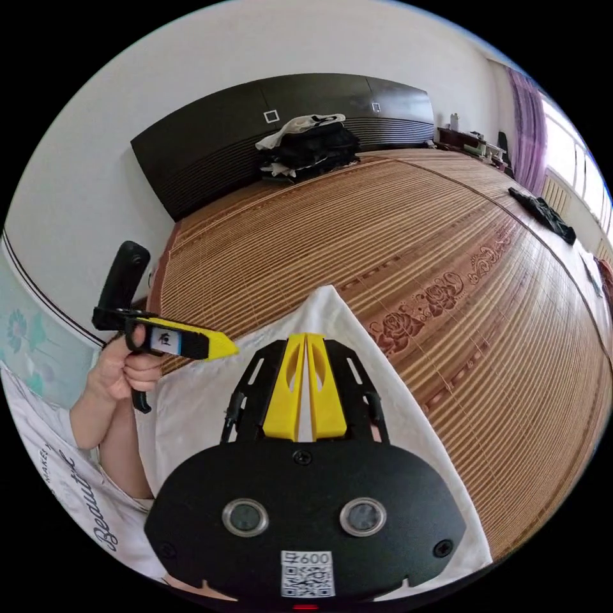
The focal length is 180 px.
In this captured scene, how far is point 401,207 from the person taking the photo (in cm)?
42.3

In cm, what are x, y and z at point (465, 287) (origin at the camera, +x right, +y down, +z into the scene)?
(29.1, -5.3, 25.6)

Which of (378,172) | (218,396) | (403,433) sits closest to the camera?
(403,433)

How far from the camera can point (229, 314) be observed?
0.350 metres

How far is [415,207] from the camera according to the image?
0.411 meters

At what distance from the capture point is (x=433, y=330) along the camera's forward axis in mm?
237

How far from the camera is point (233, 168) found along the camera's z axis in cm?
80.3

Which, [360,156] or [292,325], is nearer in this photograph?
[292,325]

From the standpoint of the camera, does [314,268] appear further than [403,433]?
Yes

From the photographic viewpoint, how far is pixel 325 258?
370 millimetres

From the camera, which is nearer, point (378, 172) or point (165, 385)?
point (165, 385)

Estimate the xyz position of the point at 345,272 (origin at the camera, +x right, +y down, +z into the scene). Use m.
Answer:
(0.072, -0.083, 0.338)

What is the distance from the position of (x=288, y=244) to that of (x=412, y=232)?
30.5cm

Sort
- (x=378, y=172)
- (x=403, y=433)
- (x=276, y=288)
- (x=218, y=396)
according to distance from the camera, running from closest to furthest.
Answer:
(x=403, y=433), (x=218, y=396), (x=276, y=288), (x=378, y=172)

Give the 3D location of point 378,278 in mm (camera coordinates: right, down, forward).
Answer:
(129, -67, 312)

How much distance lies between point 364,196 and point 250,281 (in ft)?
1.490

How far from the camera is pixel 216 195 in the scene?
88.1cm

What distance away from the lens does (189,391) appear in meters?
0.271

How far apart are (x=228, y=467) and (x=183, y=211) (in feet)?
4.365

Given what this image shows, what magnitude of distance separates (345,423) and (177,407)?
1.142ft

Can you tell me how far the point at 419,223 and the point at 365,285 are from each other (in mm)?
259

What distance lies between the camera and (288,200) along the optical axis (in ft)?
1.928

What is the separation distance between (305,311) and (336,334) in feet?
0.218
